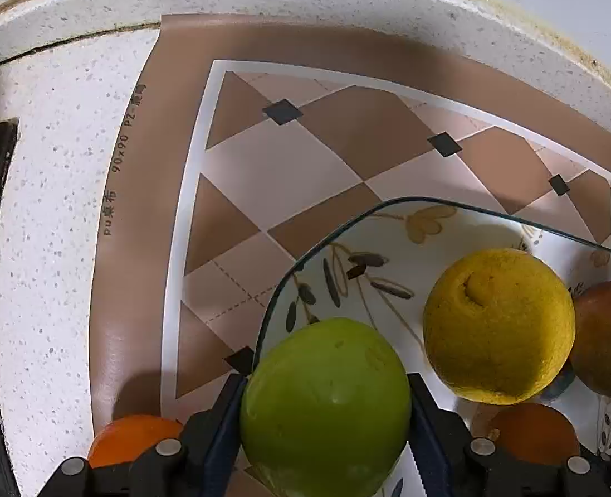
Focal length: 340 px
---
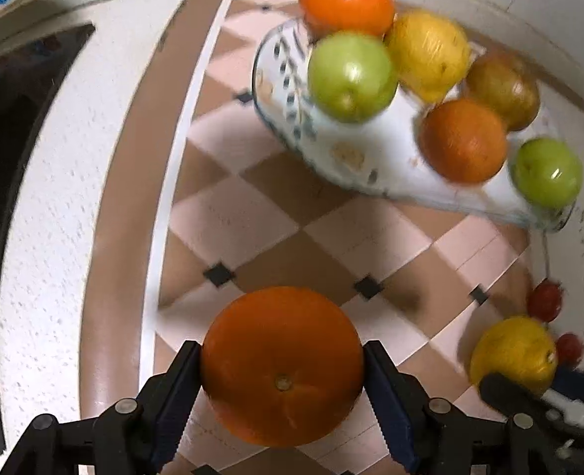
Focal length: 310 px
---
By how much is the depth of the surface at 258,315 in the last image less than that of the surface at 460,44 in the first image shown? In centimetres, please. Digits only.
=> 5.0
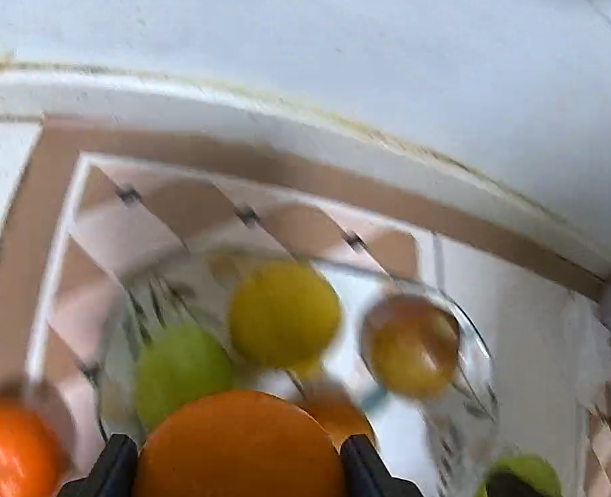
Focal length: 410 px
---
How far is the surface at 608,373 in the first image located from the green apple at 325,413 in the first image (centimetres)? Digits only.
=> 14.4
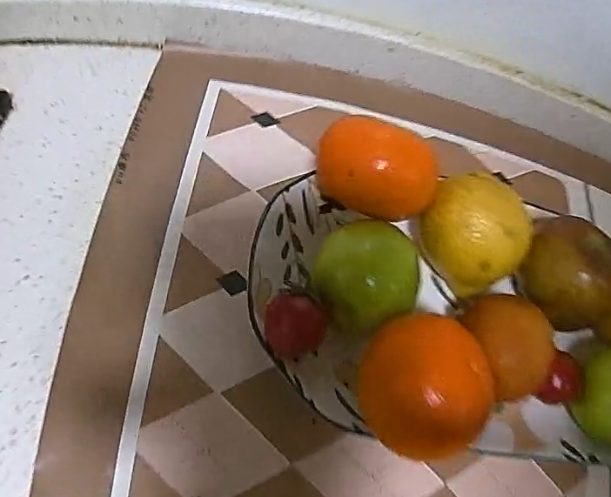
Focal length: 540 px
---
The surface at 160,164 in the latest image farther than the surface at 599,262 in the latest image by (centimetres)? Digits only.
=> 4.5
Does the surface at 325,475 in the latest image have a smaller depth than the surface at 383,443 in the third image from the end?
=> nope
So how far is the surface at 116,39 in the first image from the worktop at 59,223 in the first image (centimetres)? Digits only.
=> 11.3
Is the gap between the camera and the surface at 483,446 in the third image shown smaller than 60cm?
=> yep
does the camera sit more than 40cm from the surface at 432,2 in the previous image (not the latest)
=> nope
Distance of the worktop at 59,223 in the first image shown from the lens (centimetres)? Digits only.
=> 14.6
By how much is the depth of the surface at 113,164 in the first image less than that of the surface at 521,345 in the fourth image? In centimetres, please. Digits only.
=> 8.2
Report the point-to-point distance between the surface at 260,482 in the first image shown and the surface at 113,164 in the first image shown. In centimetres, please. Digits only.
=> 17.6
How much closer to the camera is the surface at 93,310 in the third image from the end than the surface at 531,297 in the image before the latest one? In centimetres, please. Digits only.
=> 23.1
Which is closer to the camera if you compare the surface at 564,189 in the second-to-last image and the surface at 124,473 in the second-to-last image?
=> surface at 124,473 in the second-to-last image
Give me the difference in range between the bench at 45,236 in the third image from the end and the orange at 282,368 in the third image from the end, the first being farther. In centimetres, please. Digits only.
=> 6.4
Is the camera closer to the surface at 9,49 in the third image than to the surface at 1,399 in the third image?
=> nope
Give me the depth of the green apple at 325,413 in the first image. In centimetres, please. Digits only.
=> 7.7
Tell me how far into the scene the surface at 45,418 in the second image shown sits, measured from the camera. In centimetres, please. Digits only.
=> 5.5
